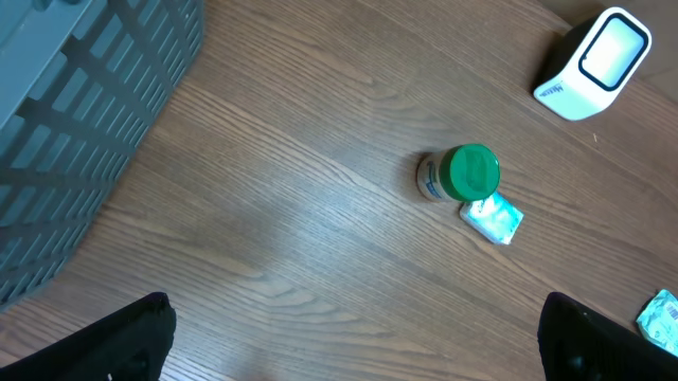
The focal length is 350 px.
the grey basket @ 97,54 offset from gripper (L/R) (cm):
left by 13.5
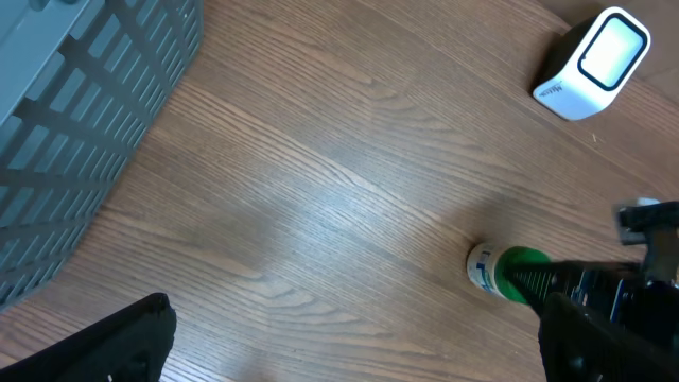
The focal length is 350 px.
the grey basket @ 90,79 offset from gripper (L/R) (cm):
left by 14.5
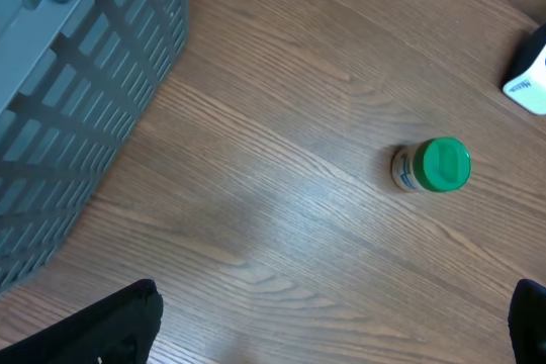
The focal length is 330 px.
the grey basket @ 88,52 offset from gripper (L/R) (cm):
left by 13.7
